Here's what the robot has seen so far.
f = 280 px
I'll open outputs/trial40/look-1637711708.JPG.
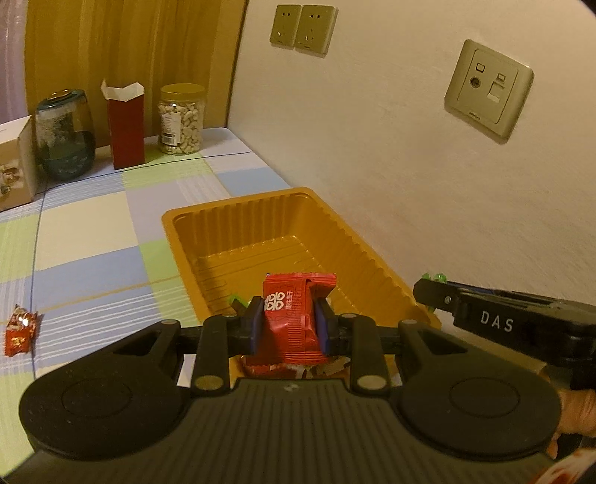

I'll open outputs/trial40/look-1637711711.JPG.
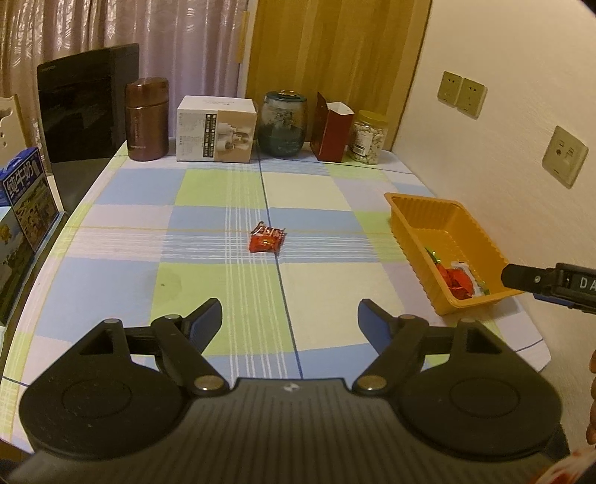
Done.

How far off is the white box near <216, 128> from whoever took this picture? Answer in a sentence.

The white box near <216, 128> is at a depth of 59.3 centimeters.

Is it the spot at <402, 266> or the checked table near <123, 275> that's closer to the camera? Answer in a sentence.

Comparing how far the spot at <402, 266> and the checked table near <123, 275> are from the camera, the nearer is the checked table near <123, 275>.

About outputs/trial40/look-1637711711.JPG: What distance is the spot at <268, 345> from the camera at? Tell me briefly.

The spot at <268, 345> sits 31.5 centimeters from the camera.

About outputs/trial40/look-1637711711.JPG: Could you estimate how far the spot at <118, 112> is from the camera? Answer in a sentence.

Along the camera's viewing axis, the spot at <118, 112> is 70.5 centimeters out.

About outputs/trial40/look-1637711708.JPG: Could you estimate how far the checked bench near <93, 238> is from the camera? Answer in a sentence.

The z-distance from the camera to the checked bench near <93, 238> is 33.3 centimeters.

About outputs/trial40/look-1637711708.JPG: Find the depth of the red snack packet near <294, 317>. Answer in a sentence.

The red snack packet near <294, 317> sits 13.4 centimeters from the camera.

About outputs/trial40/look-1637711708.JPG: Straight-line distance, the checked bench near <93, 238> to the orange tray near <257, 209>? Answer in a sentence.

Between the checked bench near <93, 238> and the orange tray near <257, 209>, the distance is 24.8 centimeters.

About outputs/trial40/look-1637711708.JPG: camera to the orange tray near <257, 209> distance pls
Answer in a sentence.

Measured from the camera, the orange tray near <257, 209> is 36.7 centimeters away.

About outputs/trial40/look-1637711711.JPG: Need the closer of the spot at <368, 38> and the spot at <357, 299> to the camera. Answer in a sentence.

Between the spot at <368, 38> and the spot at <357, 299>, the one more in the foreground is the spot at <357, 299>.

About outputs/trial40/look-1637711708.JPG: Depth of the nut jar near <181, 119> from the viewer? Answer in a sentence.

The nut jar near <181, 119> is at a depth of 49.5 centimeters.

